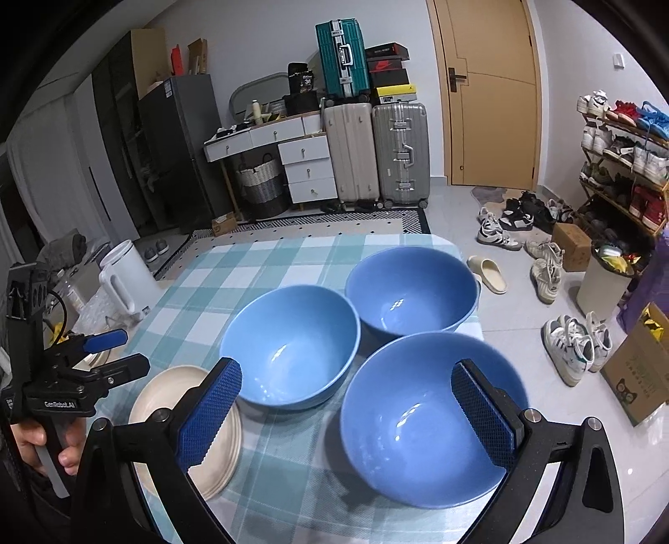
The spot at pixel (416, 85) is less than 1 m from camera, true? No.
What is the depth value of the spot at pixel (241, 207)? About 2.33 m.
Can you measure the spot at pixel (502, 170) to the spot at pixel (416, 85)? About 1.25 m.
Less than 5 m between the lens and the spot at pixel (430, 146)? Yes.
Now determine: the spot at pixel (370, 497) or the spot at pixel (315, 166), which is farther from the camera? The spot at pixel (315, 166).
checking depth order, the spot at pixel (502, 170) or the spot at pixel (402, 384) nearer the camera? The spot at pixel (402, 384).
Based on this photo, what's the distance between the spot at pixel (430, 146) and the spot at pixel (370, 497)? About 2.69 m.
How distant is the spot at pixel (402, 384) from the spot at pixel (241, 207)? About 2.50 m.
